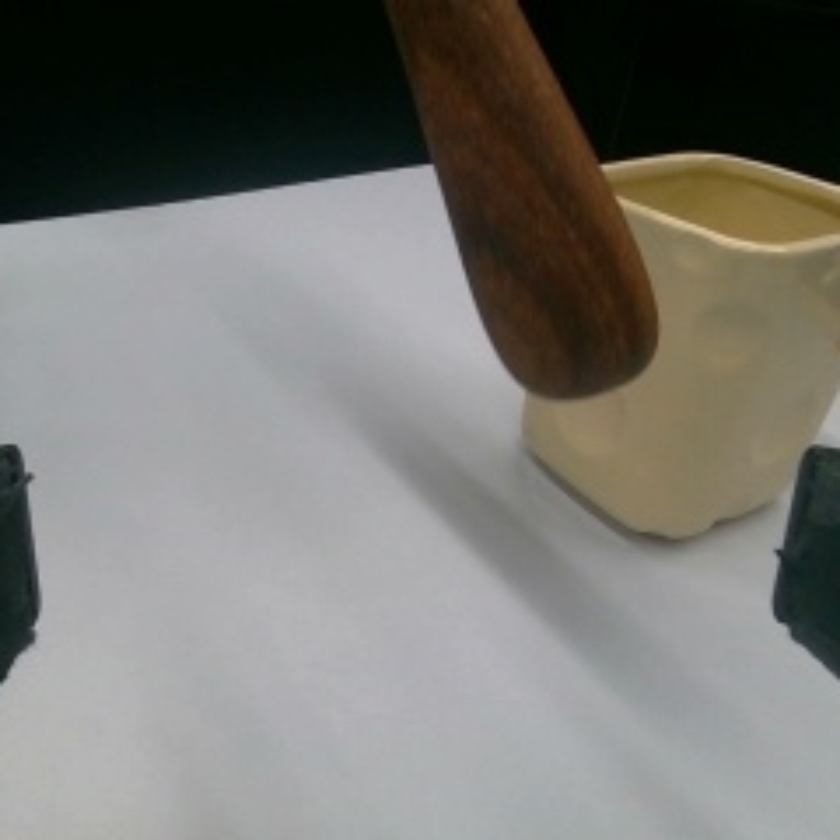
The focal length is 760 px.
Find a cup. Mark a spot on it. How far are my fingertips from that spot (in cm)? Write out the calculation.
Where the fingertips would meet: pixel (398, 463), depth ≈ 11.2 cm
Cup: pixel (768, 250), depth ≈ 19.8 cm
Forward = object depth - fingertip depth = 19.8 - 11.2 = 8.6 cm
Right of the fingertips ≈ 10.4 cm
Down from the fingertips ≈ -5.1 cm
Straight-line distance = √(forward² + right² + down²) = √(8.6² + 10.4² + (-5.1)²) = 14.4 cm
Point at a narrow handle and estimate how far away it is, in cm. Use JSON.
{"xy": [558, 278], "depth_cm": 14.6}
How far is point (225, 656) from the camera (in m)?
0.219
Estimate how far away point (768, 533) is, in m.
0.269
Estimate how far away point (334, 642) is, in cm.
22.5
